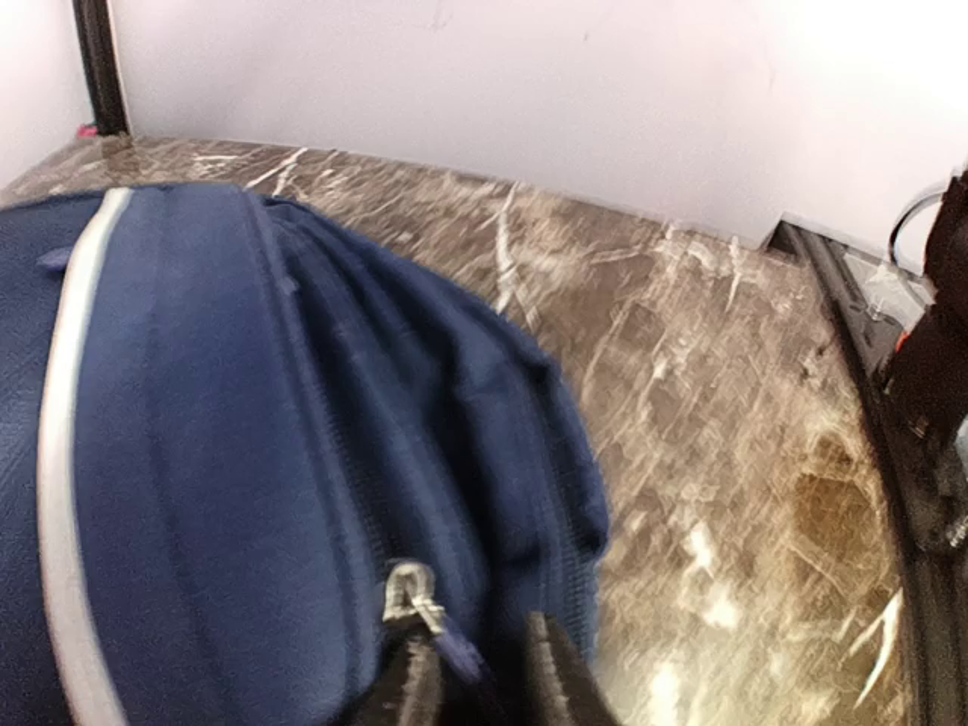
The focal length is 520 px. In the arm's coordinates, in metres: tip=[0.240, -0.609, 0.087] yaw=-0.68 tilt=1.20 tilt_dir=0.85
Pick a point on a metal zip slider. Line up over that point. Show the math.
Metal zip slider: at (406, 593)
Where the gripper would land: (478, 651)
Gap right in the image: about -0.016 m
Gap up in the image: about 0.009 m
Image right, in the arm's axes = (cos(yaw), sin(yaw)) = (cos(-0.68), sin(-0.68)) = (0.778, -0.629)
Image up, in the arm's axes = (-sin(yaw), cos(yaw)) = (0.629, 0.778)
Move = gap right * image right + gap up * image up = -0.016 * (0.778, -0.629) + 0.009 * (0.629, 0.778) = (-0.007, 0.017) m
Target = tip + move = (0.240, -0.609) + (-0.007, 0.017) = (0.233, -0.592) m
Distance to move = sqrt((-0.007)^2 + 0.017^2) = 0.018 m
Lined up before moving (within 0.02 m)? 0.018 < 0.02, so yes
